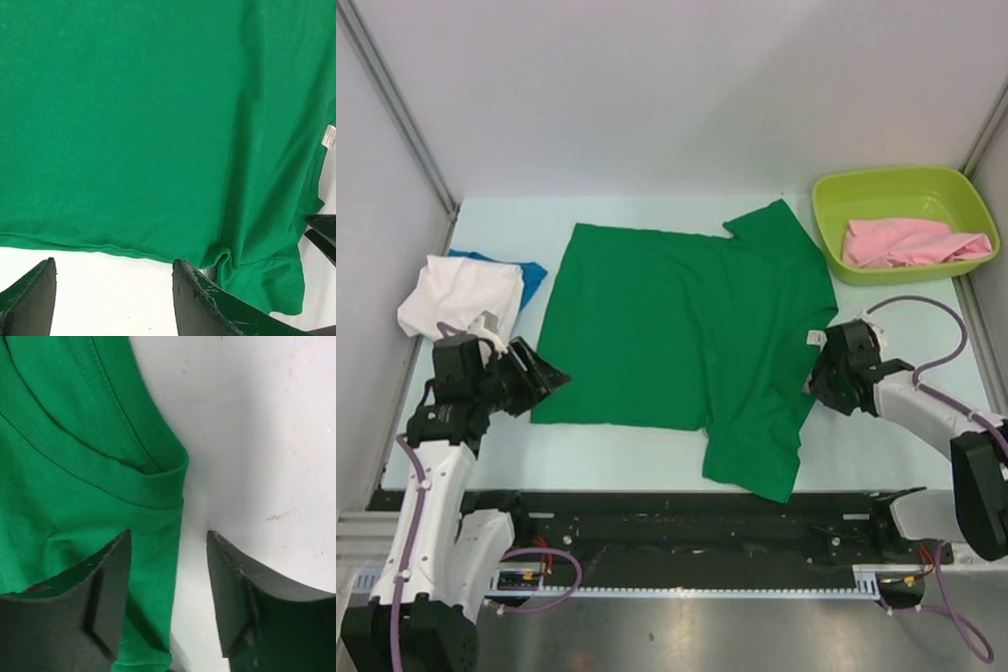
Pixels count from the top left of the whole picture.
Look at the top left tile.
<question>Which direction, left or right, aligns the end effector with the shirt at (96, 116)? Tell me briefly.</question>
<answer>The side of the gripper that the shirt at (96, 116) is on is the left.</answer>
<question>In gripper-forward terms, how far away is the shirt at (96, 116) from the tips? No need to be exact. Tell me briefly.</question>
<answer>Looking down the gripper's axis, the fingertips are behind the shirt at (96, 116) by 16 centimeters.</answer>
